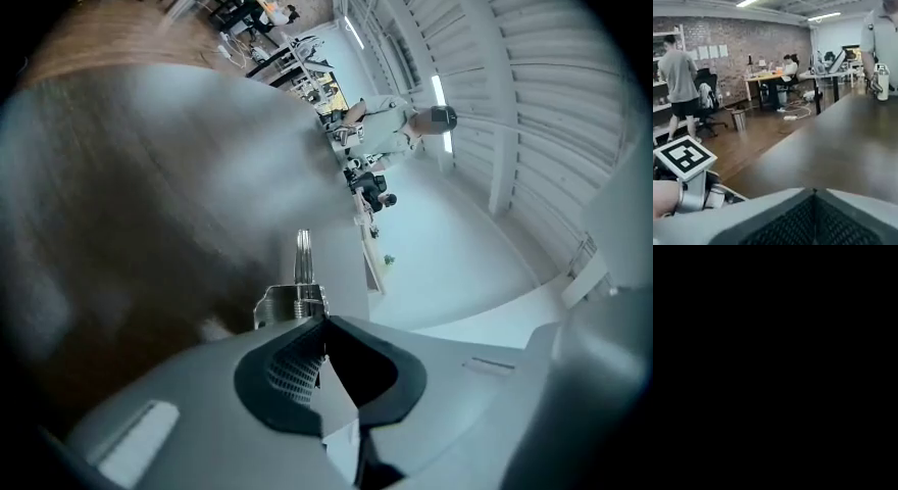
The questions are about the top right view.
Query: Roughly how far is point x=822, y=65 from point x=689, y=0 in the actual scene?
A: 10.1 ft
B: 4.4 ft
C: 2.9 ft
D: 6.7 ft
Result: A
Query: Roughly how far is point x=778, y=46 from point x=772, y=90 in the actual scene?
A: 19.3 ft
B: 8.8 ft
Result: B
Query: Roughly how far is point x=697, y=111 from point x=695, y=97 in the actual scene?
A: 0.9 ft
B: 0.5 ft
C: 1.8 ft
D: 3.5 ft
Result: A
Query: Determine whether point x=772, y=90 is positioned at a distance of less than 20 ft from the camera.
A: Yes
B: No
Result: A
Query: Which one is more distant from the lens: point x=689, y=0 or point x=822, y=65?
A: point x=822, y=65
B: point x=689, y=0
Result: B
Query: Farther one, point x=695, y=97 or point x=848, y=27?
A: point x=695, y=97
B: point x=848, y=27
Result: B
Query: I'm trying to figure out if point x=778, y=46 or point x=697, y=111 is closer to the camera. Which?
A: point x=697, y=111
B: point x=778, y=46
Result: A
